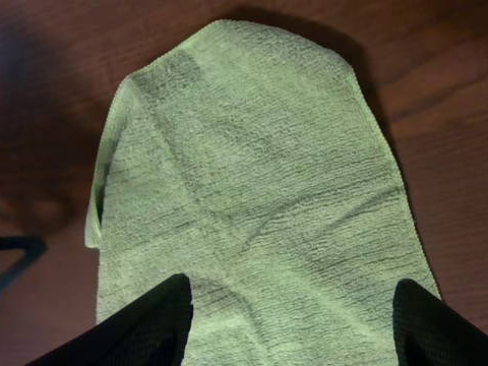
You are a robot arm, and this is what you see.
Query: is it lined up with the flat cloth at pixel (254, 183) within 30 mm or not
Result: No.
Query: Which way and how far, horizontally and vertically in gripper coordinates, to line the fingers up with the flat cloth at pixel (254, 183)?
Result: Left: 28 mm and down: 31 mm.
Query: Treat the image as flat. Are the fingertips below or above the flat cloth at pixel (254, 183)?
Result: Below.
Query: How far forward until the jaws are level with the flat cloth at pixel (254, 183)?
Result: About 148 mm.
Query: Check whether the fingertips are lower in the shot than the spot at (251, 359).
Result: No.
